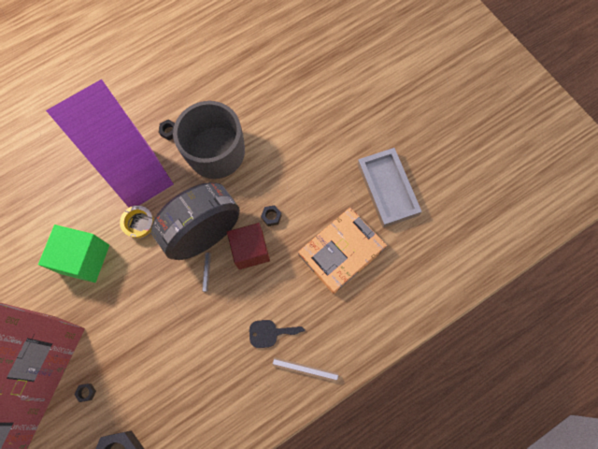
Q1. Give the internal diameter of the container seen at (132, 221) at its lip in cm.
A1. 2.6 cm

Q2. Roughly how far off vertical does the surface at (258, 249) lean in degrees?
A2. 90°

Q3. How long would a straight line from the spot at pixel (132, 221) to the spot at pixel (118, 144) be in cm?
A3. 9.3 cm

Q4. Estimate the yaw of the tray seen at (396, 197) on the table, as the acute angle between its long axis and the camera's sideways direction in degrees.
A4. 71°

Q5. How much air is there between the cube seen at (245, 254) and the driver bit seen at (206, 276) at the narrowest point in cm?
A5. 2.4 cm

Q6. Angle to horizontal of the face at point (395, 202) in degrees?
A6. 0°

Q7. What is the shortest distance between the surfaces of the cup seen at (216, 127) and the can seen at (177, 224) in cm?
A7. 2.4 cm

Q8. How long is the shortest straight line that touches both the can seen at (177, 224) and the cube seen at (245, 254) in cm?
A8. 0.5 cm

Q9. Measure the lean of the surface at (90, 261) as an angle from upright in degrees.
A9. 0°

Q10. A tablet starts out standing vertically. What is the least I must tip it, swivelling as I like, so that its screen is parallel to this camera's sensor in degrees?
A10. 73°

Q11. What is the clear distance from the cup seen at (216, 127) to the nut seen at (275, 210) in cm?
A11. 5.5 cm

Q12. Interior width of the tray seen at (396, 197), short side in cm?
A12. 3.1 cm

